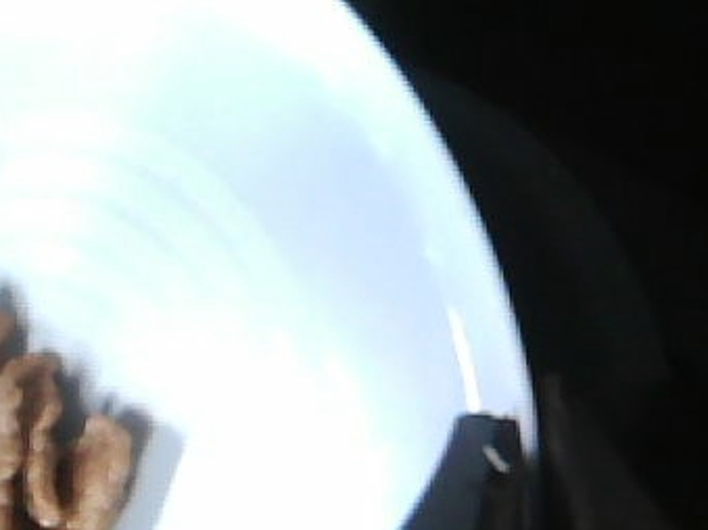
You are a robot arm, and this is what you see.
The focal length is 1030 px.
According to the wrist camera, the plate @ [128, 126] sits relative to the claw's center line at 1.1 inches up.
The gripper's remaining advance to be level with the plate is 1.8 inches.
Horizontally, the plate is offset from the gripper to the left.
